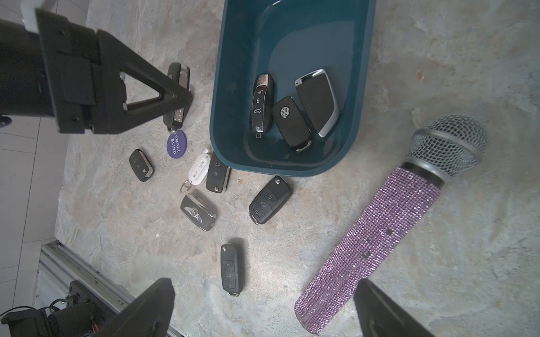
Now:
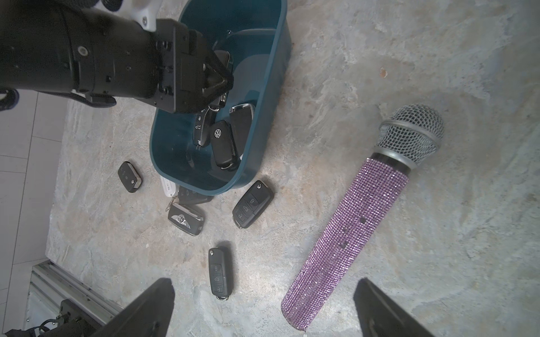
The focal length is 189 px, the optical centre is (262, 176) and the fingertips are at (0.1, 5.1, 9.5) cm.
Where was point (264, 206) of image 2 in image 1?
[281, 206]
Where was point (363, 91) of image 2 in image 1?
[395, 94]
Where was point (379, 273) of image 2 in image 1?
[398, 284]
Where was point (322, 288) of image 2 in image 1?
[340, 295]
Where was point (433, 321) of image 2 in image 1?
[450, 336]
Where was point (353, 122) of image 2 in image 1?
[381, 126]
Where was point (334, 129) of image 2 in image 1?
[360, 132]
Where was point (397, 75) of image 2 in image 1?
[434, 79]
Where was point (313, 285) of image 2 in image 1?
[330, 291]
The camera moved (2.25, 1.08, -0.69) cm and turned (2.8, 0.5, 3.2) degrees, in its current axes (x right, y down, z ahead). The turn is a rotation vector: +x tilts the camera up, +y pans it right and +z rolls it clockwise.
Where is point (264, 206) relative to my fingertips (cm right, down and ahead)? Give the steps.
Match in image 1: (281, 206)
Lens distortion: small
Corrected for the turn = (281, 206) rotated by (-2.8, -0.5, -3.2) degrees = (281, 214)
Shift in x = 281 − 264 = 17 px
Pixels from centre = 281 − 262 = 19 px
Depth = (focal length × move right − pixels from centre × move ahead) / shift = (189 × 2.25 − 19 × (-0.69)) / 17 = (425.25 − (-13.11)) / 17 = 438.36 / 17 = 25.8 cm
Right of the camera ≈ 0.2 cm
Down from the camera ≈ 3.9 cm
Offset = (right, down, depth) − fingertips = (0.2, 3.9, 25.8) − (0.1, 5.1, 9.5) = (0.1, -1.2, 16.3) cm
Between the fingers? no
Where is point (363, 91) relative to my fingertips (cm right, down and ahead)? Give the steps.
Match in image 1: (395, 94)
Lens distortion: small
Corrected for the turn = (395, 94) rotated by (-2.8, -0.5, -3.2) degrees = (385, 98)
Shift in x = 385 − 363 = 22 px
Pixels from centre = 385 − 262 = 123 px
Depth = (focal length × move right − pixels from centre × move ahead) / shift = (189 × 2.25 − 123 × (-0.69)) / 22 = (425.25 − (-84.87)) / 22 = 510.12 / 22 = 23.2 cm
Right of the camera ≈ 12.3 cm
Down from the camera ≈ -9.7 cm
Offset = (right, down, depth) − fingertips = (12.3, -9.7, 23.2) − (0.1, 5.1, 9.5) = (12.2, -14.8, 13.7) cm
Between the fingers? no
